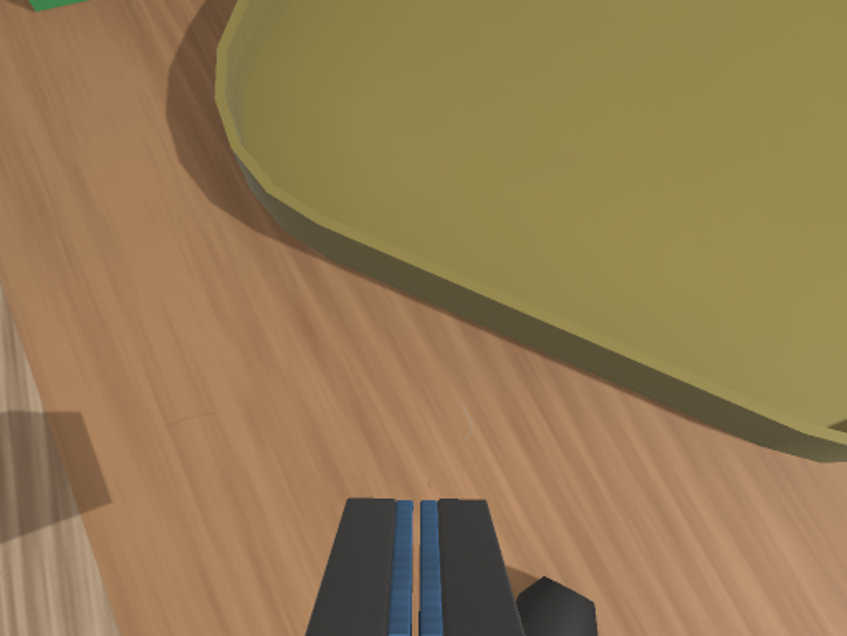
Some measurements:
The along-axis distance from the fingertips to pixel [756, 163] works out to 15 cm.
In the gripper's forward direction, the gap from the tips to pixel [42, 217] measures 15 cm.
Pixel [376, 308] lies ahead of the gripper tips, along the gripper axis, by 13 cm.
